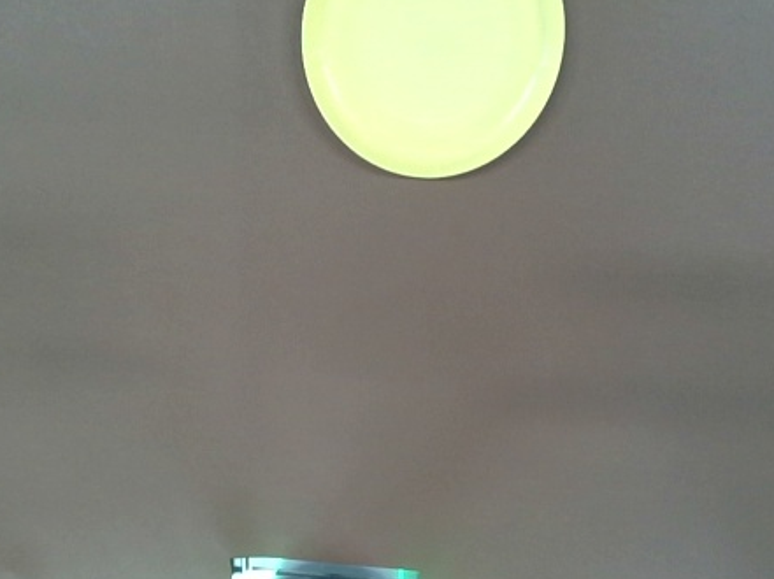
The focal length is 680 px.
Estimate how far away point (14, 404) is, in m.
0.64
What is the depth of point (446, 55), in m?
0.49
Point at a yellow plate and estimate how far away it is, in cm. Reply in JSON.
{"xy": [430, 50], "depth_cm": 48.6}
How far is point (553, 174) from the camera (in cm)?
52.2
